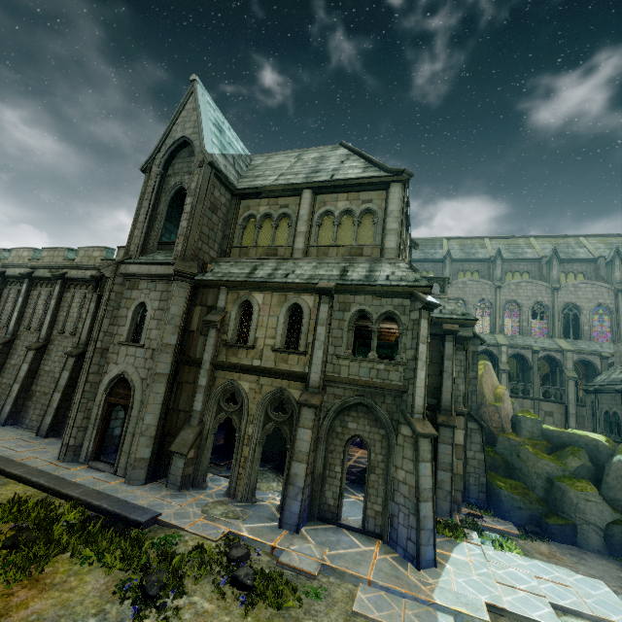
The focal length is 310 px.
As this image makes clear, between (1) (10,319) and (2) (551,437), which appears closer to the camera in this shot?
(2) (551,437)

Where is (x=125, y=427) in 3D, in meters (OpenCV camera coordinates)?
(-7.57, 4.75, 12.72)

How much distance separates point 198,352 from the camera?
537 inches

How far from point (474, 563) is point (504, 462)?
802cm

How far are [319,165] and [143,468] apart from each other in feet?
55.6

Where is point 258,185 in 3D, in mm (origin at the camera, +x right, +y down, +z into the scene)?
(-2815, -6690, 16531)

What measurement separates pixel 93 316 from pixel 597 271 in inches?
2110

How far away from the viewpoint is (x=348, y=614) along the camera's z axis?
6.94 m

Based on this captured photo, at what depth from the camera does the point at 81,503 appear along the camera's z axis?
9945mm

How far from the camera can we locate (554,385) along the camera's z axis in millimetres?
35031

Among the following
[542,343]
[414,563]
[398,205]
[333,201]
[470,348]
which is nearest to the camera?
[414,563]

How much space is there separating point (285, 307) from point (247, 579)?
8.48 meters

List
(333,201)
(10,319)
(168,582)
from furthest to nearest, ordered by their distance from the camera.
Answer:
(10,319)
(333,201)
(168,582)

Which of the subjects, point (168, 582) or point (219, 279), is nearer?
point (168, 582)

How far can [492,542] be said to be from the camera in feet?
35.8

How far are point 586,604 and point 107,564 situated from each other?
1228 cm

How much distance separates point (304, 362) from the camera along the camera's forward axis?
12.0 m

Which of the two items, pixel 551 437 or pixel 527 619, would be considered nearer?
pixel 527 619

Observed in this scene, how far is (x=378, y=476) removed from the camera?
10531mm

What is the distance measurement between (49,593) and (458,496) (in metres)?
14.0

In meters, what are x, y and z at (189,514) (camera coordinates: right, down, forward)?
(-3.90, 6.52, 9.95)

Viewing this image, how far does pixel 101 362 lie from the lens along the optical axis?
1395cm

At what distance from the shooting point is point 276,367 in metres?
12.3
